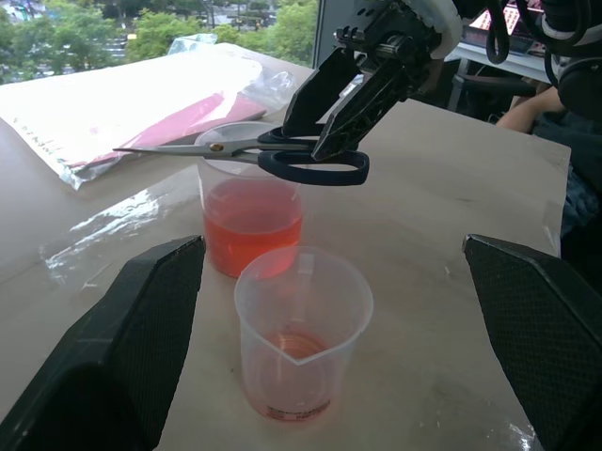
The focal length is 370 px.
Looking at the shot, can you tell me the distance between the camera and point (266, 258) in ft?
0.715

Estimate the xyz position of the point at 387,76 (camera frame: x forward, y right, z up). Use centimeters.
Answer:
(21.2, 5.0, 8.9)

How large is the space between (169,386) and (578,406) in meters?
0.074

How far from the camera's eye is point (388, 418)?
9.18 inches

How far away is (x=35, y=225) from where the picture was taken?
0.341 m

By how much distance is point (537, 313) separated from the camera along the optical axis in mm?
70

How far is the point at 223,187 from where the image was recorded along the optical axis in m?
0.260

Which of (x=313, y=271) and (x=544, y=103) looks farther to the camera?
(x=544, y=103)

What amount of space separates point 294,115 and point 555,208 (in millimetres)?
374

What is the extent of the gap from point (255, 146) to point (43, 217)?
0.244 m

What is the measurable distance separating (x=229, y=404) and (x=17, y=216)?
11.17 inches

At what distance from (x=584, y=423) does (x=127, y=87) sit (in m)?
0.643

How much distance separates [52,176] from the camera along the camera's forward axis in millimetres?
404

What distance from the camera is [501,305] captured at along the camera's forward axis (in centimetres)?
8.1

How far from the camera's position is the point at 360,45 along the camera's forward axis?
231 millimetres

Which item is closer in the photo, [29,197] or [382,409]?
[382,409]

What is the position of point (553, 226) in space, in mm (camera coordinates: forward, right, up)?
(415, 290, 3)

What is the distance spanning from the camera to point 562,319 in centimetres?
6.4

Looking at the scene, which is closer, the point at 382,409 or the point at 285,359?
the point at 285,359

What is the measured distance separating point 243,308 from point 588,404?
17.1 centimetres

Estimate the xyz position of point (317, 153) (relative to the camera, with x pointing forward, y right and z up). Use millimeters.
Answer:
(227, 11, 47)

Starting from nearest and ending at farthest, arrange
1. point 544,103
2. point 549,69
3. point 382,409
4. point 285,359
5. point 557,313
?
point 557,313, point 285,359, point 382,409, point 549,69, point 544,103

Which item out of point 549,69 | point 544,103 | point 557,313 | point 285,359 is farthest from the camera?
point 544,103
